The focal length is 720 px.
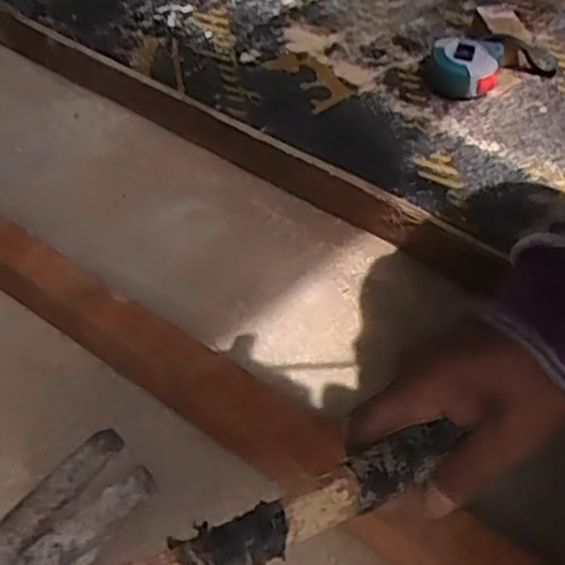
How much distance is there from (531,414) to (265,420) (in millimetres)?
220

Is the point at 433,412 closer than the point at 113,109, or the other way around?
the point at 433,412

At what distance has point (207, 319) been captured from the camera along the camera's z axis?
61.4 cm

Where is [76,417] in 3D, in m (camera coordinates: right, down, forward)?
(-0.153, 0.102, 0.549)

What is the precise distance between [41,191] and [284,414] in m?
0.376

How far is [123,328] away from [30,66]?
43.6cm

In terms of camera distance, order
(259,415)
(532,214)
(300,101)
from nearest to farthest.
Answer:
(259,415) < (532,214) < (300,101)

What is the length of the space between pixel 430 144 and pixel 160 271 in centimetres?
27.8

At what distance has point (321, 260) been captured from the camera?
2.160ft

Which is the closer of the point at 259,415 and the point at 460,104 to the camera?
the point at 259,415

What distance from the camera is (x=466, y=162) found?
0.662 m

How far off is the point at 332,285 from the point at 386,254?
0.214 ft

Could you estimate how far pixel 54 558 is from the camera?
0.197 meters

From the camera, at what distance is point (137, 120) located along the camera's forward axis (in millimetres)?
790

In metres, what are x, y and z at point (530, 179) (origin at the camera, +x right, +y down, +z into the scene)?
(0.227, -0.094, 0.652)

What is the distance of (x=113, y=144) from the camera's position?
0.772 meters

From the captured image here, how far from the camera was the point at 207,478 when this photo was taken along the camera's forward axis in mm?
514

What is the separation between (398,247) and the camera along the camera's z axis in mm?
658

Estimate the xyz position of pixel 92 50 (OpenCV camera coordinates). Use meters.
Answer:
(-0.195, -0.239, 0.785)

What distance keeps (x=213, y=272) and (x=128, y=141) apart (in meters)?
0.208

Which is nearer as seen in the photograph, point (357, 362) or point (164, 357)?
point (164, 357)

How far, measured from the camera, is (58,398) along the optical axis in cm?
56.2

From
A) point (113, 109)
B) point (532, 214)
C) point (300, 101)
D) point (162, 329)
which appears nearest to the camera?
point (162, 329)
